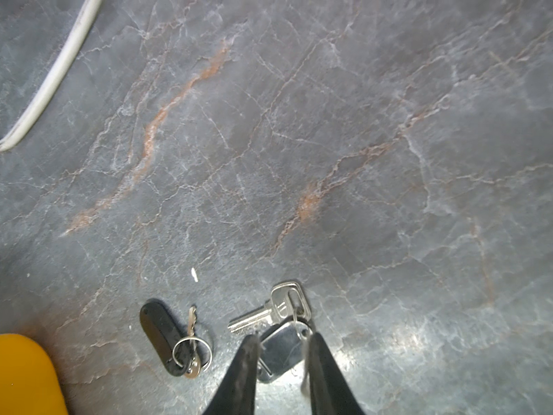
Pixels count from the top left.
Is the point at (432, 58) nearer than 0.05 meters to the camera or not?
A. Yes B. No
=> B. No
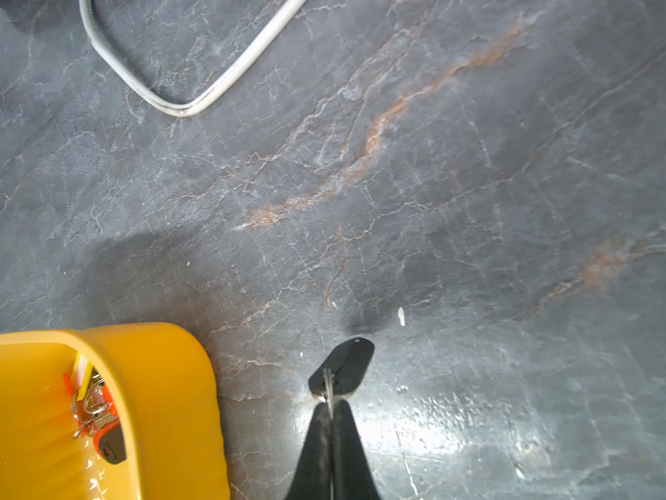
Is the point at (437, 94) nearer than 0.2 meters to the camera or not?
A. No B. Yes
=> B. Yes
